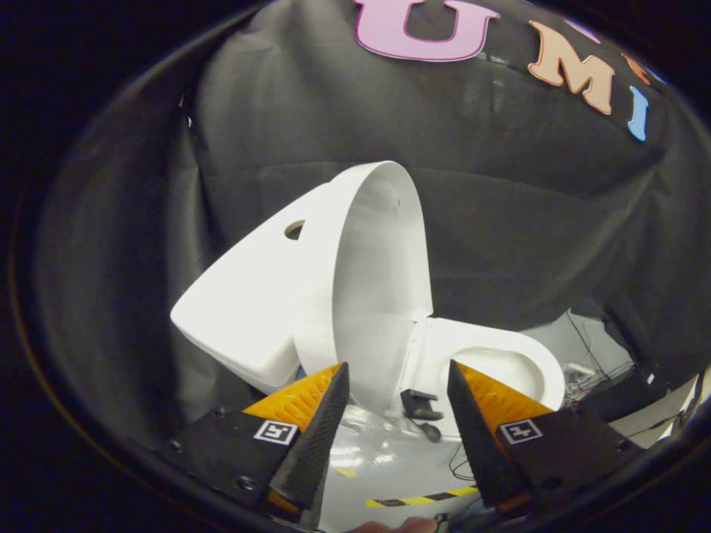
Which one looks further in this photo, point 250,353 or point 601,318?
point 601,318

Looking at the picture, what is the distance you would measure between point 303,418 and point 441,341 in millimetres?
412

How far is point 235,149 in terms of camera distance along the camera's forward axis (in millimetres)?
485

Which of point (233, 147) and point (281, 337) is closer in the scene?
point (281, 337)

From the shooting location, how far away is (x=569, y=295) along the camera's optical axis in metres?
0.755

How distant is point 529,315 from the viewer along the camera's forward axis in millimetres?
832

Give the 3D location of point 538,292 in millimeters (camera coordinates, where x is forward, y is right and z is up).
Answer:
(749, 705, -111)

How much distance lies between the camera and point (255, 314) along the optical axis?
0.638 ft

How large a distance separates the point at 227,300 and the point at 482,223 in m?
0.647

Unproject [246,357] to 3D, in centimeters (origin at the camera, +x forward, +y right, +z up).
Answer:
(16.2, -8.8, -7.7)

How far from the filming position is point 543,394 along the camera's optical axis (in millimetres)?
302

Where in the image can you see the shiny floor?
[376, 460]

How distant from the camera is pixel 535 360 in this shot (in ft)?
1.207

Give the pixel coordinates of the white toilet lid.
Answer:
[376,280]

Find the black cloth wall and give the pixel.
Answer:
[517,221]

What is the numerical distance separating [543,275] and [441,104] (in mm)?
756

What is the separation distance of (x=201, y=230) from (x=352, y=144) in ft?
1.543

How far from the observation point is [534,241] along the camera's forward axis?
62.8 cm

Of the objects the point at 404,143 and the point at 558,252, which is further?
the point at 558,252

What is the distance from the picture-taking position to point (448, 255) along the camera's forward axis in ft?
2.231
